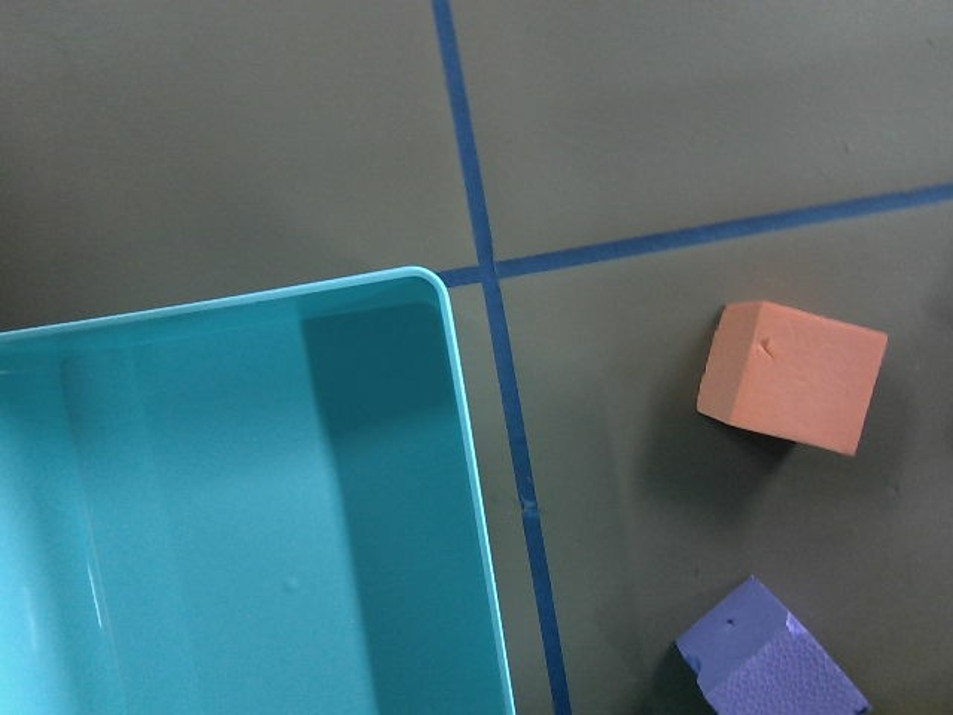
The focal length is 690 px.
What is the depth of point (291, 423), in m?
0.40
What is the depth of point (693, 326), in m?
0.39
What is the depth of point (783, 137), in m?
0.39
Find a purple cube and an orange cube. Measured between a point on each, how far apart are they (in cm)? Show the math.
Purple cube: pixel (767, 656), depth ≈ 34.4 cm
Orange cube: pixel (788, 376), depth ≈ 33.5 cm
Gap across the image ≈ 14.0 cm
Depth gap = 34.4 − 33.5 = 0.9 cm
Straight-line distance = √(gap across the image² + depth gap²) = √(14.0² + 0.9²) = 14.0 cm
